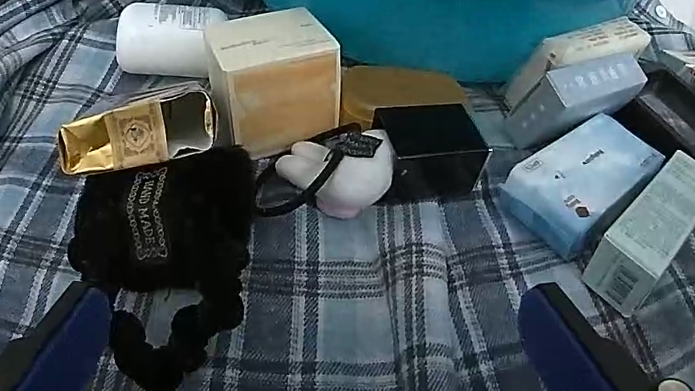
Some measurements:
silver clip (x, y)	No silver clip visible.
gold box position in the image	<136, 135>
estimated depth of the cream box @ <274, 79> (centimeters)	20
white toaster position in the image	Not in view.
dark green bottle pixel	Not in this picture.
